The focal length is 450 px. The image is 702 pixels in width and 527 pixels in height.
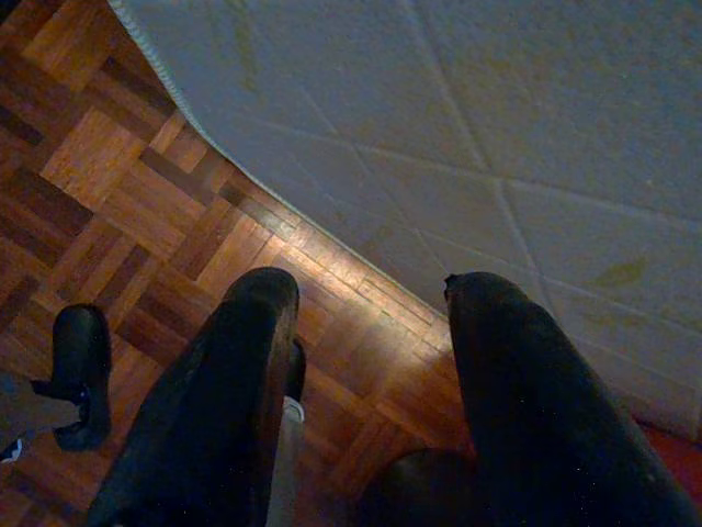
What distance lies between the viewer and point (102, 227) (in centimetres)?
63.4

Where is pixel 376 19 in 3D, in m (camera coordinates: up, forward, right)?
(0.075, 0.139, 0.008)

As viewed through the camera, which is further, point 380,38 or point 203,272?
point 203,272

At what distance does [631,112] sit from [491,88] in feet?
0.127

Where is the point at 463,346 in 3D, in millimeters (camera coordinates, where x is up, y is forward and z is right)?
(-17, 86, 22)

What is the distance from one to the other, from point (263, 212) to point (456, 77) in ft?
1.754

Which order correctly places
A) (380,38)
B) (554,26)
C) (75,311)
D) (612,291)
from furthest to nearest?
(75,311) → (612,291) → (380,38) → (554,26)

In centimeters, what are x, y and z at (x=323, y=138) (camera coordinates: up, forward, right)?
(6.7, 24.8, -1.6)

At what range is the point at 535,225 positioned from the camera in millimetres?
193

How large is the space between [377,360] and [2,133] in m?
0.621

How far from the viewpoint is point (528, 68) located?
0.399 feet

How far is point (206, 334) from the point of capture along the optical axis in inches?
2.77

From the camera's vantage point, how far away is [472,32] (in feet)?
0.400

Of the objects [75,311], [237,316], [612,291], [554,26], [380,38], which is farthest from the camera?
[75,311]

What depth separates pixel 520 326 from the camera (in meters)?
0.073

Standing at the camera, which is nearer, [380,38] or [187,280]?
[380,38]

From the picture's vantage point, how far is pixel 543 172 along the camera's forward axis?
15.7cm

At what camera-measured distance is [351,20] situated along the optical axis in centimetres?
14.6

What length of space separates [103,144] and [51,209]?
0.118 meters

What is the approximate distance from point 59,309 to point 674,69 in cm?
73.4

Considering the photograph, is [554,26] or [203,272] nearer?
[554,26]

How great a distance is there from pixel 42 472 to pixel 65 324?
0.220m

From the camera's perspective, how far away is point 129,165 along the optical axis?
2.079ft
